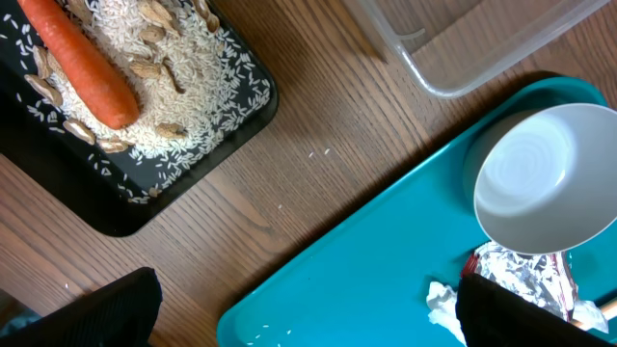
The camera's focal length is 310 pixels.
1. If I draw an arrow from the carrot to the gripper, does it point right or left?
right
2. If an object at the centre and the carrot were listed from right to left, would the carrot be listed before or after the centre object?
after
